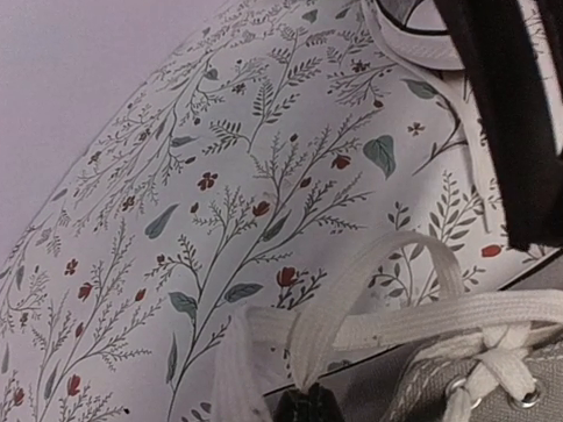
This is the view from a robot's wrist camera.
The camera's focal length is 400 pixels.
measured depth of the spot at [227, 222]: 24.6 centimeters
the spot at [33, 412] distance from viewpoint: 22.5 centimeters
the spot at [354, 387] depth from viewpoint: 11.3 centimeters
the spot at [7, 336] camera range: 29.1 centimeters
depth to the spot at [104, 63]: 41.6 centimeters
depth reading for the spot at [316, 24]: 35.5 centimeters
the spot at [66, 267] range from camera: 30.1 centimeters
